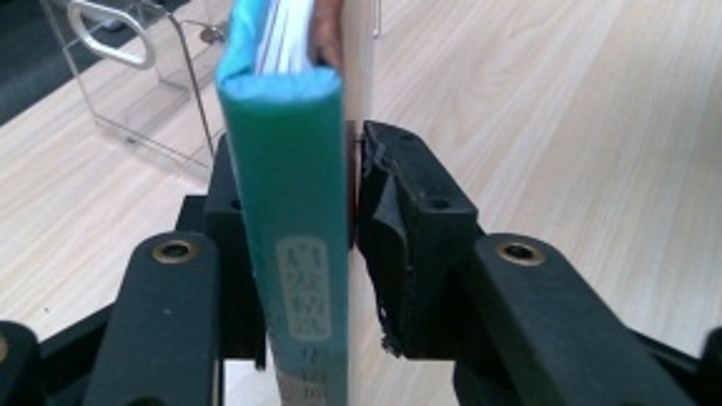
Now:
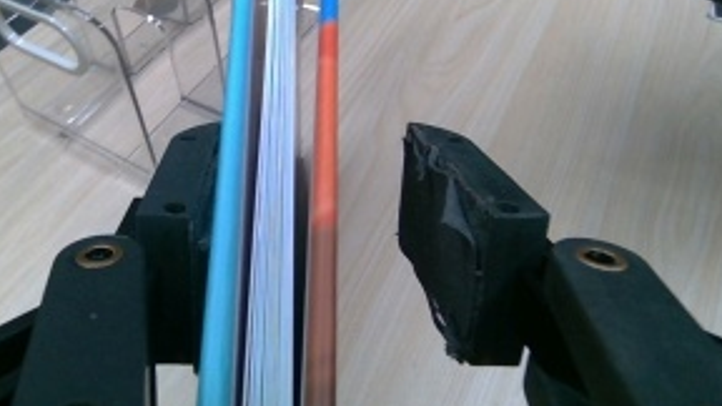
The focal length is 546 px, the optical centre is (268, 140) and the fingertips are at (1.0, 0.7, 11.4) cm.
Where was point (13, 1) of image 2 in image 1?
[93, 3]
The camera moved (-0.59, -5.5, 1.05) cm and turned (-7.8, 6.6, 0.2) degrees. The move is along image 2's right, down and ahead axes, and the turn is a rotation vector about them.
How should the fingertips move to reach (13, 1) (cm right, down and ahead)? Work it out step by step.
Match in image 1: (93, 3)
Lens distortion: small
With the camera's turn undone = (93, 3) rotated by (7.8, -6.6, -0.2) degrees = (10, -87)
Disparity in y = -87 - 1 = -88 px
Pixels from centre = -87 - 140 = -227 px
Depth = (focal length * move down - pixels from centre * move ahead) / disparity = (546 * (-5.5) - (-227) * 1.05) / (-88) = (-3003 - (-238.35)) / (-88) = -2764.65 / (-88) = 31.4 cm
Right of the camera = (x - centre x) * depth / focal length = (13 - 268) * 31.4 / 546 = -14.7 cm
Down from the camera = (y - centre y) * depth / focal length = (1 - 140) * 31.4 / 546 = -8.0 cm
Offset = (right, down, depth) - fingertips = (-14.7, -8.0, 31.4) - (1.0, 0.7, 11.4) = (-15.7, -8.7, 20.0) cm
Between the fingers? no
